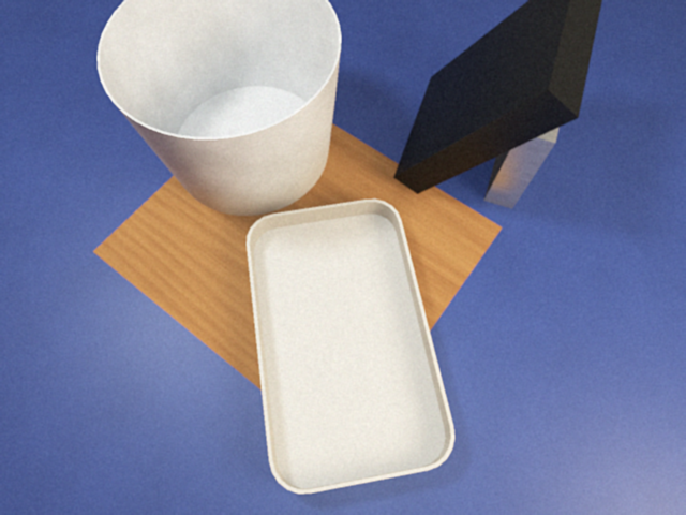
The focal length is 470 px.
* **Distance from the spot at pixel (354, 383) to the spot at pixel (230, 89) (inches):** 15 inches
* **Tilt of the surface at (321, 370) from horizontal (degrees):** 0°
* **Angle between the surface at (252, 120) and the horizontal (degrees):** 0°
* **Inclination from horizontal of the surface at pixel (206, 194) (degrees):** 84°
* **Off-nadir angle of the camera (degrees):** 24°
